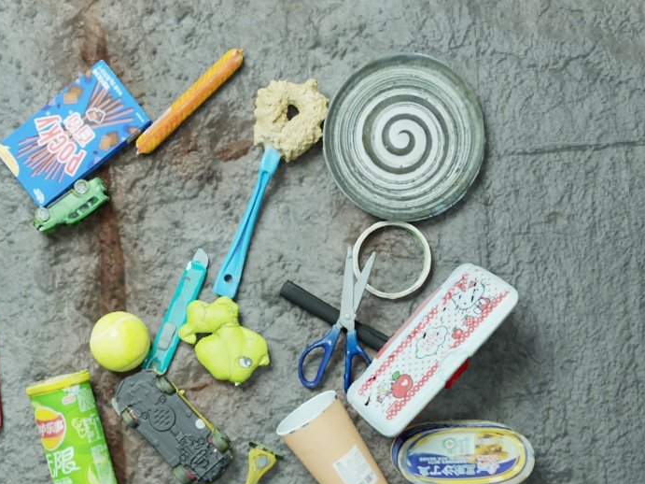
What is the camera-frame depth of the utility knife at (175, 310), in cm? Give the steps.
Edge pixels: (205, 252), (152, 370)
True span across the view ≈ 14.5 cm
Apparent span = √((205 - 152)² + (370 - 252)²) = 129 px
Focal length ≈ 860 px
Distance from the camera = focal length × true span / apparent span = 860 × 14.5 / 129 = 96.7 cm
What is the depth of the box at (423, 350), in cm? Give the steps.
Edge pixels: (498, 276), (367, 421)
True span across the view ≈ 20.6 cm
Apparent span = √((498 - 367)² + (421 - 276)²) = 195 px
Distance from the camera = focal length × true span / apparent span = 860 × 20.6 / 195 = 90.9 cm
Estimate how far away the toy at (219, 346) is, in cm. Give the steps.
Edge pixels: (193, 301), (251, 375)
True span across the view ≈ 10.4 cm
Apparent span = √((251 - 193)² + (375 - 301)²) = 94 px
Distance from the camera = focal length × true span / apparent span = 860 × 10.4 / 94 = 95.1 cm
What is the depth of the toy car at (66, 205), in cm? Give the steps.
Edge pixels: (37, 230), (104, 182)
True span across the view ≈ 9.0 cm
Apparent span = √((104 - 37)² + (230 - 182)²) = 82 px
Distance from the camera = focal length × true span / apparent span = 860 × 9.0 / 82 = 94.4 cm
